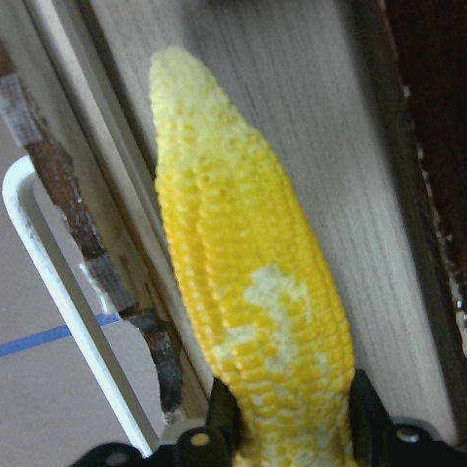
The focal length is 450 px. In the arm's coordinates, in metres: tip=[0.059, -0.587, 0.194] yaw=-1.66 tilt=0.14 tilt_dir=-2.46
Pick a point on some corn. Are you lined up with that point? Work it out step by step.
Corn: at (262, 299)
Where the gripper would land: (289, 397)
Error right in the picture ≈ -0.010 m
Error up in the picture ≈ 0.043 m
Picture right, in the arm's axes = (cos(yaw), sin(yaw)) = (cos(-1.66), sin(-1.66)) = (-0.089, -0.996)
Picture up, in the arm's axes = (-sin(yaw), cos(yaw)) = (0.996, -0.089)
Move = error right × picture right + error up × picture up = -0.010 × (-0.089, -0.996) + 0.043 × (0.996, -0.089) = (0.044, 0.006) m
Target = tip + move = (0.059, -0.587) + (0.044, 0.006) = (0.103, -0.581) m
Distance to move = √(0.044² + 0.006²) = 0.044 m
Lined up (within 0.02 m)? 0.044 ≥ 0.02, so no
